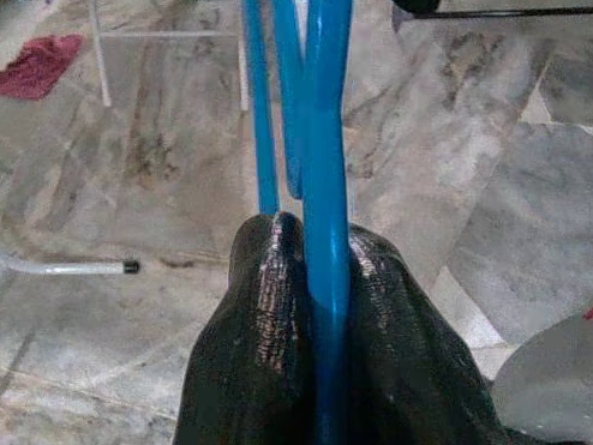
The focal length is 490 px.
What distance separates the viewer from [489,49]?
4.114 ft

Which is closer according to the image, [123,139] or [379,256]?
[379,256]

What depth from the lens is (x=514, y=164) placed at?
104.6cm

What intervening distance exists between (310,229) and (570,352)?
315 mm

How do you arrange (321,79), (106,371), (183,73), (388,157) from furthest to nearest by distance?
(183,73) → (388,157) → (106,371) → (321,79)

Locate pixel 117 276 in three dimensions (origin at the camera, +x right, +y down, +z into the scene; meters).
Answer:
(-0.373, 0.112, 1.008)

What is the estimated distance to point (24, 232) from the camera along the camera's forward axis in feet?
3.64

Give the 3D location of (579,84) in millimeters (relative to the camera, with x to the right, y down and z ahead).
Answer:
(653, -320, 1145)

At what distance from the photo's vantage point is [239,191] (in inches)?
43.19

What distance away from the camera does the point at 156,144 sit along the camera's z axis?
1.22 m

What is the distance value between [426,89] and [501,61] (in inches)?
8.00

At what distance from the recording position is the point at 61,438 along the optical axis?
0.84 metres

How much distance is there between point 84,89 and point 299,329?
1.51 metres

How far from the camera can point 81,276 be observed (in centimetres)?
102.0

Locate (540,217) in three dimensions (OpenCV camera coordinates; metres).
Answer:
(0.476, -0.010, 0.969)

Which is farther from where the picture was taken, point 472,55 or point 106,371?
point 472,55

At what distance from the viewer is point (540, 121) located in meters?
1.10

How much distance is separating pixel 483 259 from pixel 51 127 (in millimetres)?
1134

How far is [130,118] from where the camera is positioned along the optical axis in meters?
1.28

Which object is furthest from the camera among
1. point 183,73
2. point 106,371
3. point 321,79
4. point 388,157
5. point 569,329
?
point 183,73

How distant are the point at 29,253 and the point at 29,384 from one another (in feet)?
0.99

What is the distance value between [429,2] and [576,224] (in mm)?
503

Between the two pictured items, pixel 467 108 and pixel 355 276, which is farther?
pixel 467 108
